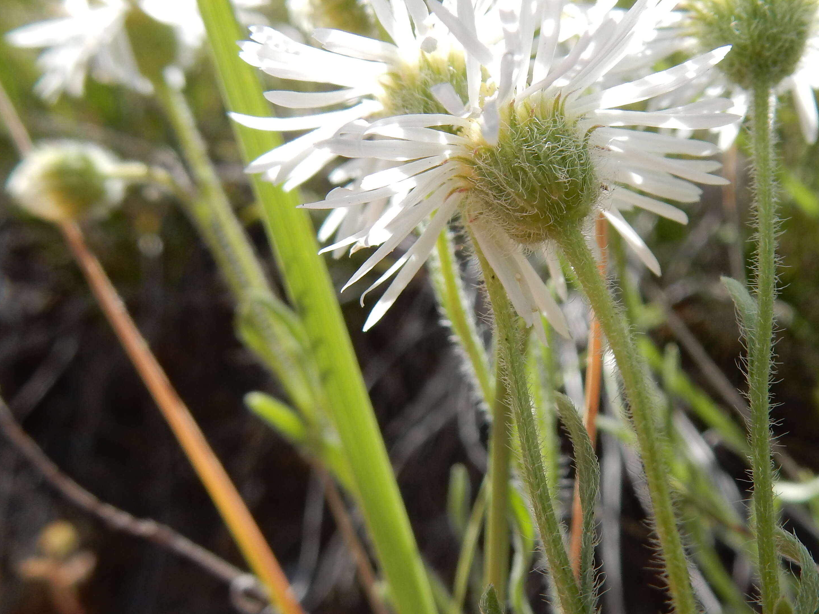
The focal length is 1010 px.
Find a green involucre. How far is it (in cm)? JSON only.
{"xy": [534, 173], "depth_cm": 6.8}
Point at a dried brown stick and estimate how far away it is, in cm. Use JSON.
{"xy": [84, 497], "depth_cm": 12.2}
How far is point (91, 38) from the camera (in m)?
0.145
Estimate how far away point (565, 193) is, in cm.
6.9
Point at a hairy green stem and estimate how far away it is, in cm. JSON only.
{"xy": [766, 350], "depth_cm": 7.2}
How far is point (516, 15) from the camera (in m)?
0.066
